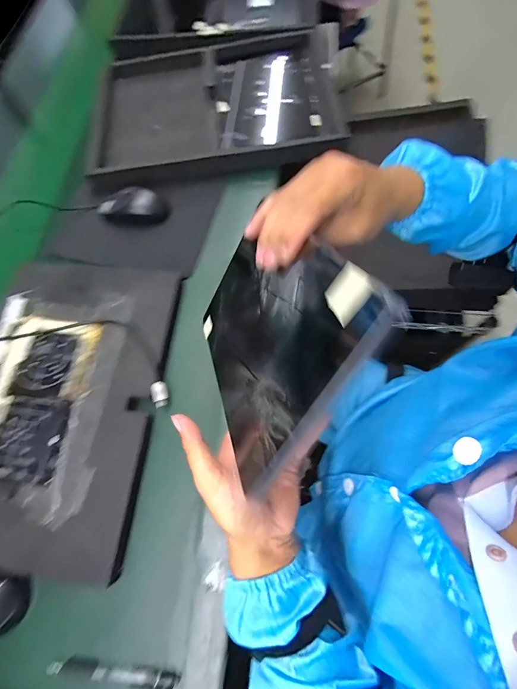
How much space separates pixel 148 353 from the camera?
0.44 metres

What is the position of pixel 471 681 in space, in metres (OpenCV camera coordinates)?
(0.129, 0.204, 0.203)

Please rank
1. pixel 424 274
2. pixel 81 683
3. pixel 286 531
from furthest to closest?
pixel 424 274
pixel 81 683
pixel 286 531

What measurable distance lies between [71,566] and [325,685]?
277mm

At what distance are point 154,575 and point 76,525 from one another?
0.10 metres

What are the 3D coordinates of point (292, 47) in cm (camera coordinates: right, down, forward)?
(6.8, -60.3, 68.0)

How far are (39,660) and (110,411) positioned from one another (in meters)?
0.26

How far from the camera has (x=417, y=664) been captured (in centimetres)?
22.2

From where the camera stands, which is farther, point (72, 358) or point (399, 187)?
point (72, 358)

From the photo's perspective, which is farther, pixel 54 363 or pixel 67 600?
pixel 54 363

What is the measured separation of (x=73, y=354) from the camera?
0.45 metres

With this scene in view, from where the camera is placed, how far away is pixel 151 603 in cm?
36.2

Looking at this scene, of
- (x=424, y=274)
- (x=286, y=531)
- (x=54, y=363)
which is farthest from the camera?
(x=424, y=274)

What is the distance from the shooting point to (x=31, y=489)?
0.39m

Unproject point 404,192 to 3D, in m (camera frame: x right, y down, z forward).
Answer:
(0.132, -0.138, 0.303)

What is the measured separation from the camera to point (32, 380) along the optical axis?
44.0 centimetres

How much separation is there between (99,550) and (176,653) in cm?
13.2

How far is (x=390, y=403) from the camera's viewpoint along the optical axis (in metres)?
0.45

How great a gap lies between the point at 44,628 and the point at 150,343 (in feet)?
1.08

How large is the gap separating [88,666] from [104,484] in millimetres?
174

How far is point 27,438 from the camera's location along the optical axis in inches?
16.33

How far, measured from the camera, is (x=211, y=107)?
1.958 feet
